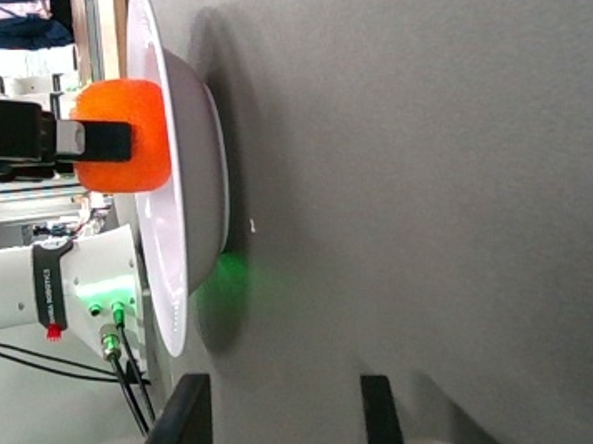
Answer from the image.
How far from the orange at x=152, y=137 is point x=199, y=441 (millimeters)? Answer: 227
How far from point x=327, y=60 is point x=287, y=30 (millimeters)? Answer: 39
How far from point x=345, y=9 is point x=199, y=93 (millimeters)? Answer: 161
